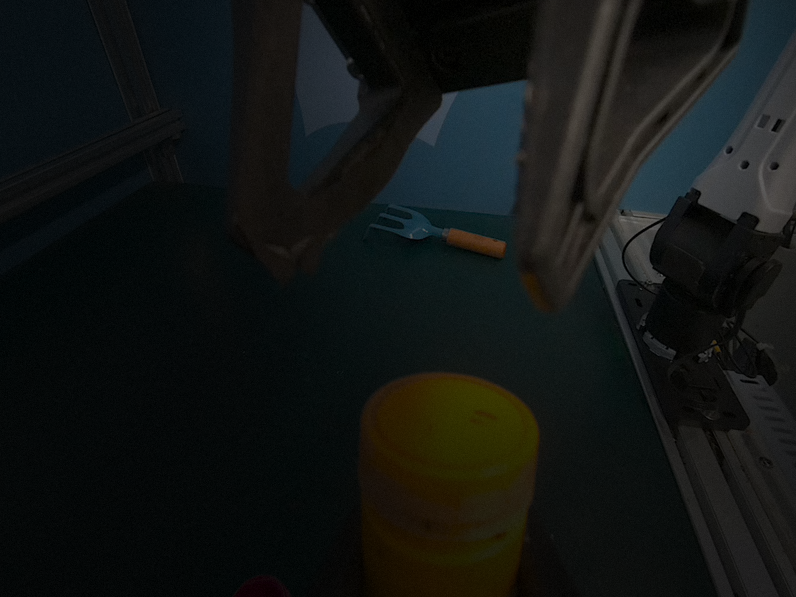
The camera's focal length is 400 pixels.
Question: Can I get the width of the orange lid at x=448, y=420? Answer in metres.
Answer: 0.030 m.

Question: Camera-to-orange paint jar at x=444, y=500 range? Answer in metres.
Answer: 0.062 m.

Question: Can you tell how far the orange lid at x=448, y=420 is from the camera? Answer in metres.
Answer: 0.071 m.

